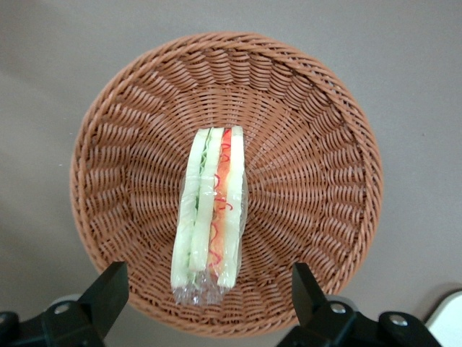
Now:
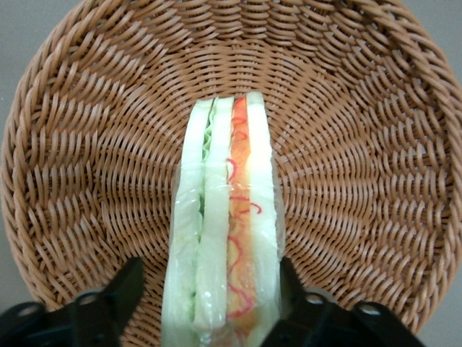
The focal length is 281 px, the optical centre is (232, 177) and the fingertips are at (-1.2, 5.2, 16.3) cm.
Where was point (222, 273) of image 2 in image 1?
[205, 242]
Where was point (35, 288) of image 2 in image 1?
[90, 249]
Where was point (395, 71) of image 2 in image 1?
[333, 118]
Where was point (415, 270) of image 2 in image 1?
[341, 252]
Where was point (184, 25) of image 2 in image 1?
[192, 76]
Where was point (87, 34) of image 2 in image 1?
[128, 87]
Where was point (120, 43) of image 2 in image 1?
[148, 89]
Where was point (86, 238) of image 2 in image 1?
[120, 218]
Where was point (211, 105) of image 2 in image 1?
[207, 134]
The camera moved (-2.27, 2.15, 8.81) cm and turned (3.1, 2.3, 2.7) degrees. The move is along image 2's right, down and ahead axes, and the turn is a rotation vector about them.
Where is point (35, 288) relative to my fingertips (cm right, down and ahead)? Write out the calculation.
Same point in image 1: (90, 249)
Lens distortion: small
Without the rotation = (90, 249) rotated by (-3.1, -2.3, -2.7) degrees = (77, 274)
Disparity in x = 77 - 35 = 42 px
Pixels from centre = 77 - 232 = -155 px
Depth = (focal length * move right - pixels from centre * move ahead) / disparity = (281 * (-2.27) - (-155) * 8.81) / 42 = (-637.87 - (-1365.55)) / 42 = 727.68 / 42 = 17.3 cm
Right of the camera ~ -12.2 cm
Down from the camera ~ 7.0 cm
Offset = (right, down, depth) - fingertips = (-12.2, 7.0, 17.3) - (-1.2, 5.2, 16.3) = (-11.0, 1.8, 1.0) cm
Is that point where the fingertips would close? no
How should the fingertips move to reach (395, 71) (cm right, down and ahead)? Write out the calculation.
Same point in image 1: (333, 118)
Lens distortion: small
Without the rotation = (333, 118) rotated by (-3.1, -2.3, -2.7) degrees = (317, 130)
Disparity in x = 317 - 395 = -78 px
Pixels from centre = 317 - 232 = 85 px
Depth = (focal length * move right - pixels from centre * move ahead) / disparity = (281 * (-2.27) - 85 * 8.81) / (-78) = (-637.87 - 748.85) / (-78) = -1386.72 / (-78) = 17.8 cm
Right of the camera = (x - centre x) * depth / focal length = (395 - 232) * 17.8 / 281 = 10.3 cm
Down from the camera = (y - centre y) * depth / focal length = (71 - 177) * 17.8 / 281 = -6.7 cm
Offset = (right, down, depth) - fingertips = (10.3, -6.7, 17.8) - (-1.2, 5.2, 16.3) = (11.5, -11.9, 1.5) cm
Is that point where the fingertips would close? no
